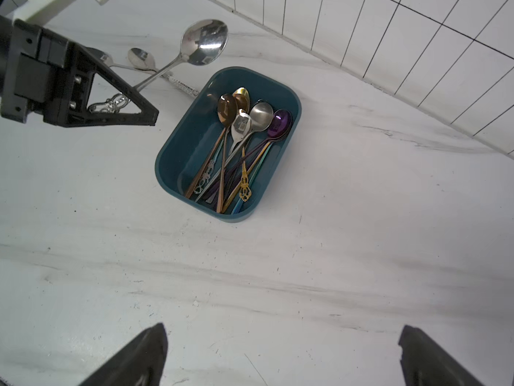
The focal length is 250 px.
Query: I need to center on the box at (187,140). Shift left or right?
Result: Left.
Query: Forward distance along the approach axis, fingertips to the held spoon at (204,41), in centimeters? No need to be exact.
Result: 25 centimeters.
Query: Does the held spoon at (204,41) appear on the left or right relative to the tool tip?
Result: Left.
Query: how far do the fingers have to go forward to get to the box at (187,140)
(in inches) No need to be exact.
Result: 13 inches.
